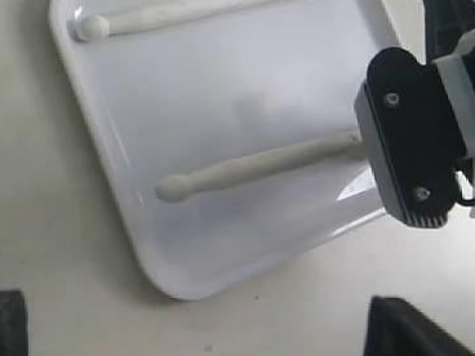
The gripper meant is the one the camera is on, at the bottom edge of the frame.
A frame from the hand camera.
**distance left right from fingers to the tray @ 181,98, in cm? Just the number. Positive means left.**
1.2

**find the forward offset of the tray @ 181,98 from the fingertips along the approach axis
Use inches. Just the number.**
10.8

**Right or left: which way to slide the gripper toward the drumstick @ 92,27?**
left

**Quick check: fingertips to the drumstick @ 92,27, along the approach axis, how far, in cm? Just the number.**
26.2

